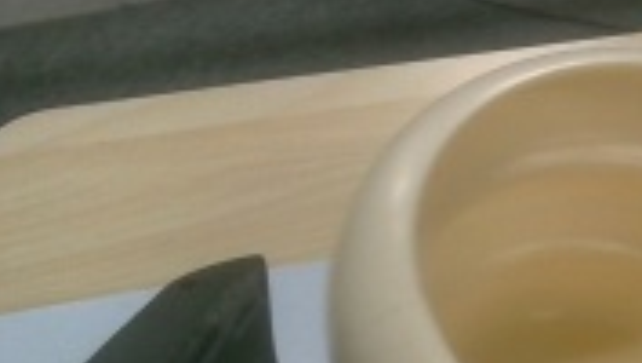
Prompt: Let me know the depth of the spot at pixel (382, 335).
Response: roughly 9.0 centimeters

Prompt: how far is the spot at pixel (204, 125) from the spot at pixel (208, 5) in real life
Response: roughly 120.1 centimeters

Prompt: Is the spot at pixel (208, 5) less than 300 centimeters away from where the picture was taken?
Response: yes

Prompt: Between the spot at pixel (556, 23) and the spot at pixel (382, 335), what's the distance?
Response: roughly 137.6 centimeters

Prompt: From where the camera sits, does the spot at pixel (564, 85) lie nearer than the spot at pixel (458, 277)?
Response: yes

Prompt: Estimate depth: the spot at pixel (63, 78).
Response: roughly 138.6 centimeters

